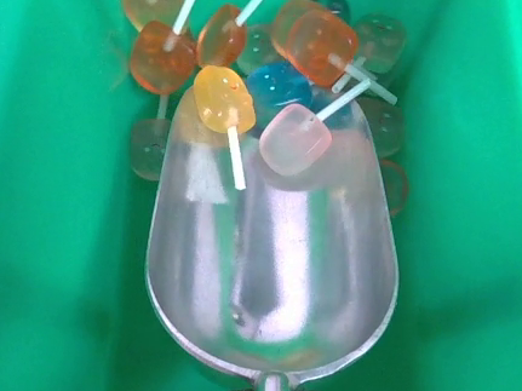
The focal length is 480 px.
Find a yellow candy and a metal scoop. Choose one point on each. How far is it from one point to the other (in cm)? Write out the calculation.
Yellow candy: pixel (224, 98), depth ≈ 14.2 cm
Metal scoop: pixel (270, 274), depth ≈ 12.5 cm
Difference across the image ≈ 5.4 cm
Depth difference = 14.2 − 12.5 = 1.7 cm
Total distance = √(difference across the image² + depth difference²) = √(5.4² + 1.7²) = 5.7 cm
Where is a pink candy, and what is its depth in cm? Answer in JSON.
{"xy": [294, 141], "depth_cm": 14.2}
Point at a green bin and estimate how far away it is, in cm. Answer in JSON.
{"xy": [494, 262], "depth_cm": 10.6}
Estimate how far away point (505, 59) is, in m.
0.102
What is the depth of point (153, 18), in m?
0.146
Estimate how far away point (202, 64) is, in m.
0.151
